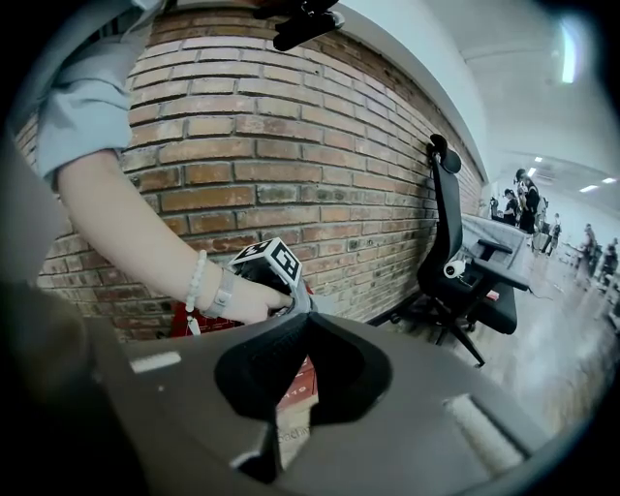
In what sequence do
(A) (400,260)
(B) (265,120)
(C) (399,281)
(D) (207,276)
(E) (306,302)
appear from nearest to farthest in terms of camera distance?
(D) (207,276), (E) (306,302), (B) (265,120), (A) (400,260), (C) (399,281)

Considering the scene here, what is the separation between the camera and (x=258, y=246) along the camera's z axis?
0.220 m

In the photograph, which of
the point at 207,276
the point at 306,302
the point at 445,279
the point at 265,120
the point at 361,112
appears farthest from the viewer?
the point at 445,279

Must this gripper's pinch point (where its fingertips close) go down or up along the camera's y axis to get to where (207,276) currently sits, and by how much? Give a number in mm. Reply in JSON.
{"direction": "up", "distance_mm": 20}

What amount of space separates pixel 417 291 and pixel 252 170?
1.428 metres

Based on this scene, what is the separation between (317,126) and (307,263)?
42.7 cm

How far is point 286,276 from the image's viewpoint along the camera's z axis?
0.625 feet

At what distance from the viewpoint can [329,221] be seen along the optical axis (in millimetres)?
472

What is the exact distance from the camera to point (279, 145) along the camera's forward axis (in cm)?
33.7

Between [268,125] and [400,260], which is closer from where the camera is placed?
[268,125]

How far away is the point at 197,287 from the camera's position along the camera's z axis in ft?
0.375

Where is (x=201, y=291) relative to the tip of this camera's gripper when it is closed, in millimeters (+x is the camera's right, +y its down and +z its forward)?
(-98, -7, 11)

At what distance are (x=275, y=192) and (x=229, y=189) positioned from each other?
0.119 metres

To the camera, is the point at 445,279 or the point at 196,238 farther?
the point at 445,279

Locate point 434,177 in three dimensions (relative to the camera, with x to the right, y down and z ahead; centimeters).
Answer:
(54.4, -29.2, 50.0)

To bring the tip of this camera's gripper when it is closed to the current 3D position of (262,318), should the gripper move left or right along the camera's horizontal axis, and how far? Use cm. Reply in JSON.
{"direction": "left", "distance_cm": 5.4}

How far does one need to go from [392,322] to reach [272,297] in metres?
1.070

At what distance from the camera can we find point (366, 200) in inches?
20.27

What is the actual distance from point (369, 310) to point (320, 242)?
1.906ft

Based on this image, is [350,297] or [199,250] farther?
[350,297]

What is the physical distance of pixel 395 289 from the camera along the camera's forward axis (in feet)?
2.766

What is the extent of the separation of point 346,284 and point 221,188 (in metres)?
0.564

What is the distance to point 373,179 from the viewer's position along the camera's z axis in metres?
0.499

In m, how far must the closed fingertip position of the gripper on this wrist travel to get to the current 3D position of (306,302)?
0.100

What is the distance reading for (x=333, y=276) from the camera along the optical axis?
0.556 m

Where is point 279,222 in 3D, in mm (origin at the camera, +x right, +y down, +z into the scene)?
(-90, -60, 402)

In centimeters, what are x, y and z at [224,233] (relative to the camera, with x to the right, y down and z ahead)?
(-22.6, -2.5, 34.6)
